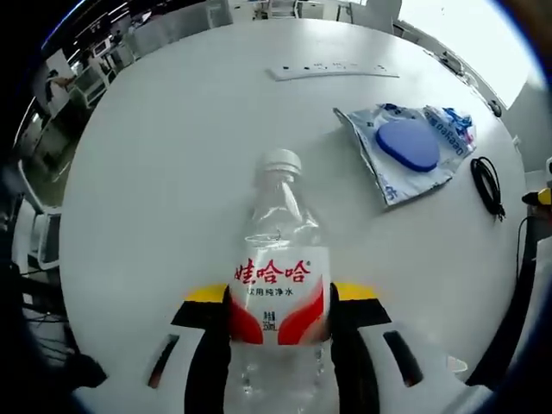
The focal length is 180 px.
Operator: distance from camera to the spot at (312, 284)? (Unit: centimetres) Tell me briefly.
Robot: Roughly 7.3 cm.
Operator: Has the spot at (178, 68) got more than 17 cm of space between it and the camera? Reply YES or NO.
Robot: YES.
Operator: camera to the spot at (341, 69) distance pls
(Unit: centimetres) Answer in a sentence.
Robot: The spot at (341, 69) sits about 24.3 cm away.
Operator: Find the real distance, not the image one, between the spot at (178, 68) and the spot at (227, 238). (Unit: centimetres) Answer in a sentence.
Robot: The distance is about 38.3 cm.
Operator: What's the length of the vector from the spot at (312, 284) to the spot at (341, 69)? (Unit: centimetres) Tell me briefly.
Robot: About 33.5 cm.
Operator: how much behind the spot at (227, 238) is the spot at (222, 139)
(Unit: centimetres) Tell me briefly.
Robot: Around 3.7 cm, I think.
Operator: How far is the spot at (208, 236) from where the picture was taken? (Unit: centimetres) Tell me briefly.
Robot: Depth: 13.5 cm.
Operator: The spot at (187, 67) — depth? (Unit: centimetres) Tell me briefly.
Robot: Roughly 25.4 cm.
